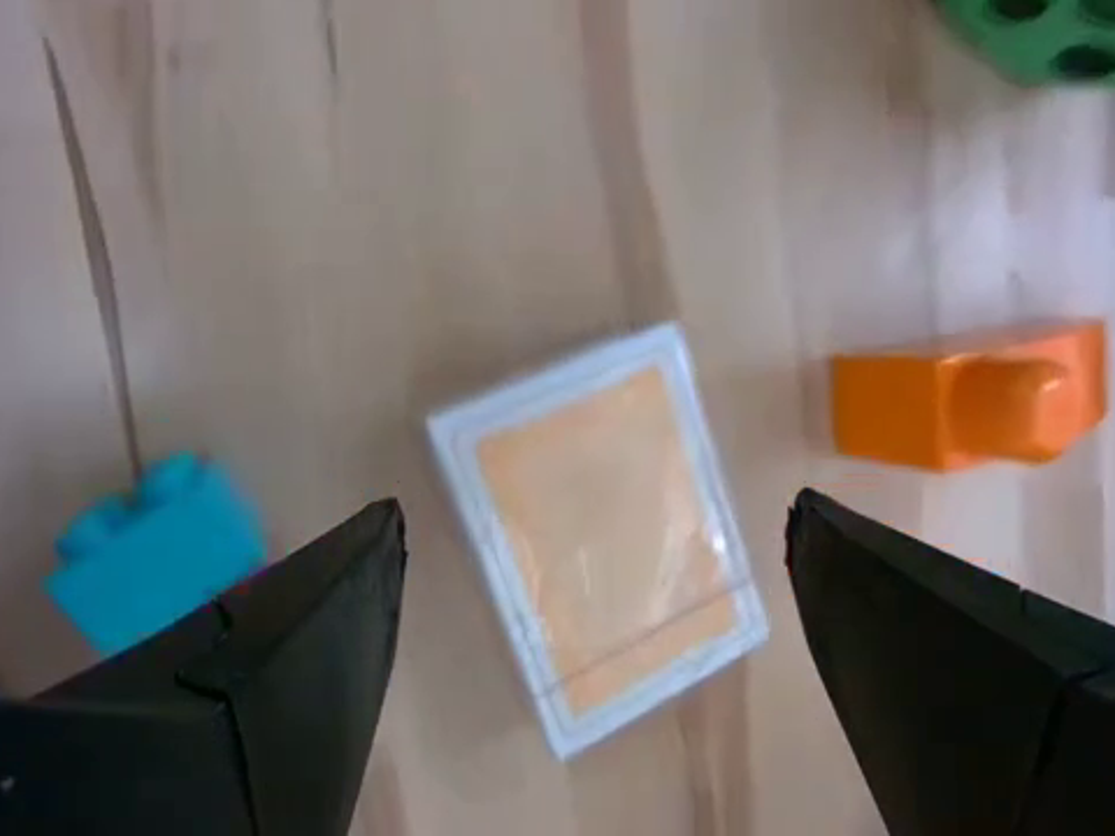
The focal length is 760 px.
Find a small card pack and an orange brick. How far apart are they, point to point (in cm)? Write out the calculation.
Small card pack: at (600, 532), depth: about 18.8 cm
Orange brick: at (969, 398), depth: about 19.0 cm
Offset in the image plane: about 10.0 cm
Depth offset = 19.0 - 18.8 = 0.2 cm
Distance = sqrt(offset in the image plane^2 + depth offset^2) = sqrt(10.0^2 + 0.2^2) = 10.0 cm
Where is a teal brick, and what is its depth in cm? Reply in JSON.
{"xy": [154, 551], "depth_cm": 14.0}
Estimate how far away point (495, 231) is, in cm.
19.0
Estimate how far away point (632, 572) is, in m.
0.192
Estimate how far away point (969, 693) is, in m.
0.069
